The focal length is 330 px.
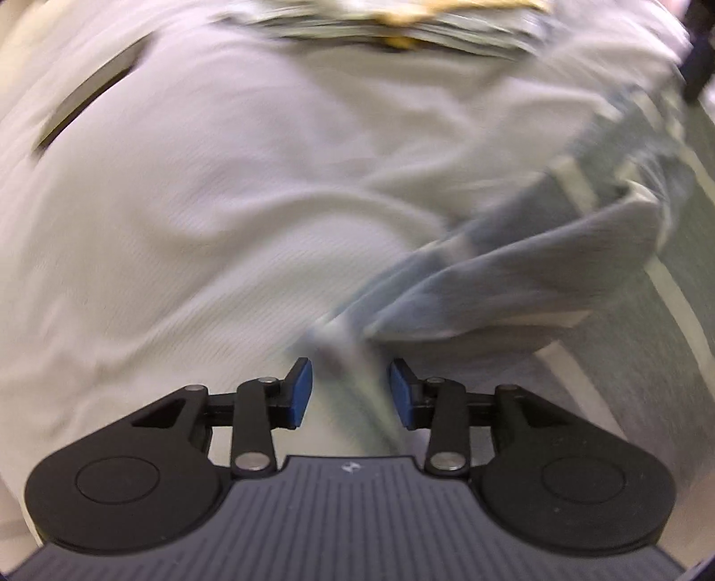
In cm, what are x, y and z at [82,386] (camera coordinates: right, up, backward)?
(-22.6, -7.9, -19.9)

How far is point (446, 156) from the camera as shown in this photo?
6.45 inches

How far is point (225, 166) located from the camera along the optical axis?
17.1 centimetres

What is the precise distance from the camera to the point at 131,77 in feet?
0.538

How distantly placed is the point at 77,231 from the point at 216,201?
4.45 inches

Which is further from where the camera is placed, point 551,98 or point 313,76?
point 313,76

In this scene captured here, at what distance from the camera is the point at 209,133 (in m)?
0.168

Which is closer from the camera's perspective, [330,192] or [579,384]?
[579,384]

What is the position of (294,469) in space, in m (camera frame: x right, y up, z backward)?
(-0.012, -0.034, -0.057)

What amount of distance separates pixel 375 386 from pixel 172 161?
0.170m

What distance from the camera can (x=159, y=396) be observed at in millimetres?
185

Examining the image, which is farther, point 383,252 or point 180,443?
point 383,252

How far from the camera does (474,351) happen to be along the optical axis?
0.489ft

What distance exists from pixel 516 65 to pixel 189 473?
238mm

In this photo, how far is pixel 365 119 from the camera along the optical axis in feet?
0.587

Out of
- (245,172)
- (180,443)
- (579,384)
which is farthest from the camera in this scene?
(245,172)

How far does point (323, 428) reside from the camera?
0.529 ft

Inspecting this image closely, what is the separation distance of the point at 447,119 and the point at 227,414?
178 millimetres

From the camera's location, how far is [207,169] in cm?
16.9

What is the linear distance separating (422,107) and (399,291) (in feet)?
0.360

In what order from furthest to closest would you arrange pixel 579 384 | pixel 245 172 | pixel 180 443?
pixel 245 172 → pixel 579 384 → pixel 180 443

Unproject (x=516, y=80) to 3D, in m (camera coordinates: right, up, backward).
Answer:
(0.096, 0.124, -0.152)

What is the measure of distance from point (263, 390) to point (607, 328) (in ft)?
0.523
